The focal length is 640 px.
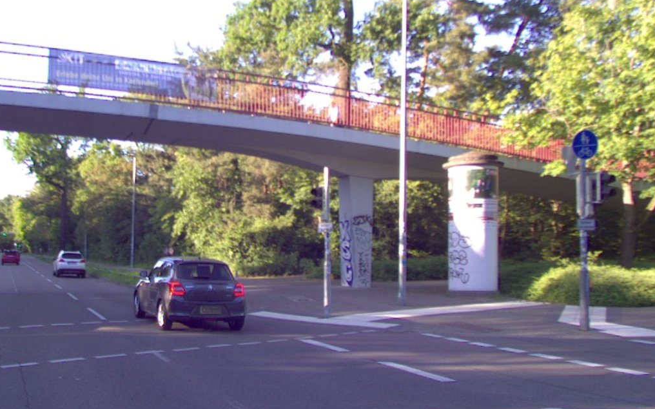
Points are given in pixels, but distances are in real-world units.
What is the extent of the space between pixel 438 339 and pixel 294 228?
21.7 m

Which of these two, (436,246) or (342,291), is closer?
(342,291)

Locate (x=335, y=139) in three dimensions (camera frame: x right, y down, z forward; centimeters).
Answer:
(19, -205, 2157)

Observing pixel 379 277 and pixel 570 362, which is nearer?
pixel 570 362

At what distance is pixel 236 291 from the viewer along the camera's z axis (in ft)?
36.9

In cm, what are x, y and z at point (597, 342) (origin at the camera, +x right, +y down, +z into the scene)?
(455, 234, 1205)

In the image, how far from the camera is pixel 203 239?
3572 cm

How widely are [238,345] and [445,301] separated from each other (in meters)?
9.03

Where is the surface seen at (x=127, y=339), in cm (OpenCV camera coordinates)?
(-329, 218, 1017)

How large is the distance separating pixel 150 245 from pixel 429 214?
74.1 feet

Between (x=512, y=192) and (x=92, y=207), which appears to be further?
(x=92, y=207)

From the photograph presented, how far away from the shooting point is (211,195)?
35.3 metres

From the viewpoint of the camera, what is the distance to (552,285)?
19087mm

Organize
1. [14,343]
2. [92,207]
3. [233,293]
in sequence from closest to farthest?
[14,343]
[233,293]
[92,207]

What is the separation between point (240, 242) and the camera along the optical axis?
32.8 metres

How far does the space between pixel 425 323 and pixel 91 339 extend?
7361 mm

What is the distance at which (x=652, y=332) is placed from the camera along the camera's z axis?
44.3 ft

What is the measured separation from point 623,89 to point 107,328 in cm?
1537

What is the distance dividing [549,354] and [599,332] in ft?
11.8

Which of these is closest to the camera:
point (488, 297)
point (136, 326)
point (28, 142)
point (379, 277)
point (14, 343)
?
point (14, 343)

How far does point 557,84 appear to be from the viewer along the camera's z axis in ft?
66.4

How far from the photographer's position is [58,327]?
1137 centimetres

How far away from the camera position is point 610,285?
18.4m
